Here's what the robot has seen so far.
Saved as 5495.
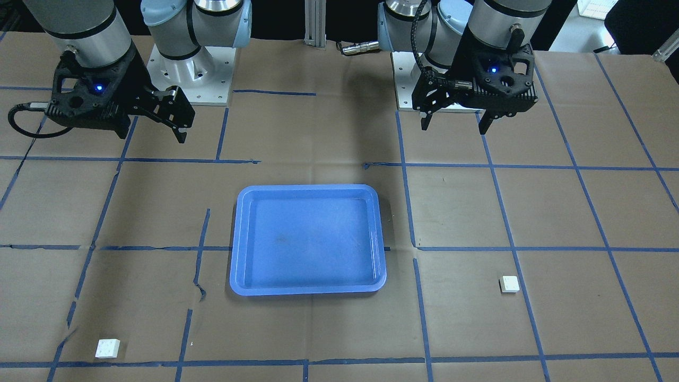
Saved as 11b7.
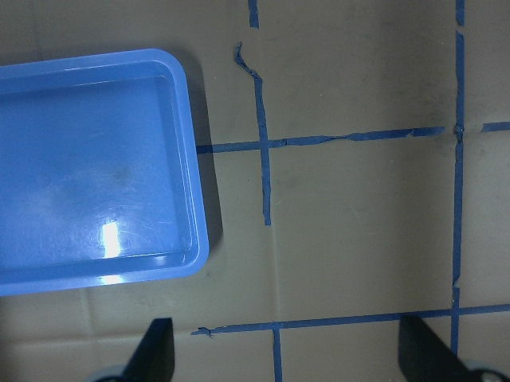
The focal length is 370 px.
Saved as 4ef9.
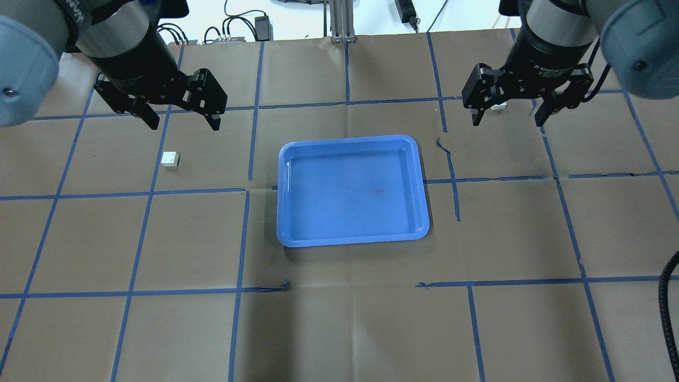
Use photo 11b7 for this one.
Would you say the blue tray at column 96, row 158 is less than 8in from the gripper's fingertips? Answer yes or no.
no
